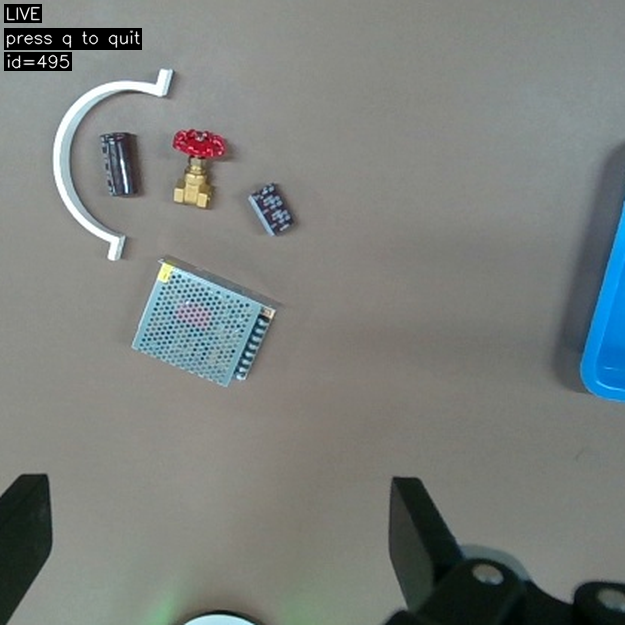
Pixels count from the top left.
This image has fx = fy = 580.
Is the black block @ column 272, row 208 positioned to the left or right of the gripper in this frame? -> right
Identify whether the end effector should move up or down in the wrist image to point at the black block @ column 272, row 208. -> up
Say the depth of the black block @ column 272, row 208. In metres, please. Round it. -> 0.57
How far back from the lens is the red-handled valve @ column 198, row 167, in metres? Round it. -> 0.57
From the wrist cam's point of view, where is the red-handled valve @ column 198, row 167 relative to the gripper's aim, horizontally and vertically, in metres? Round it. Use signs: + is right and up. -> -0.05, 0.15
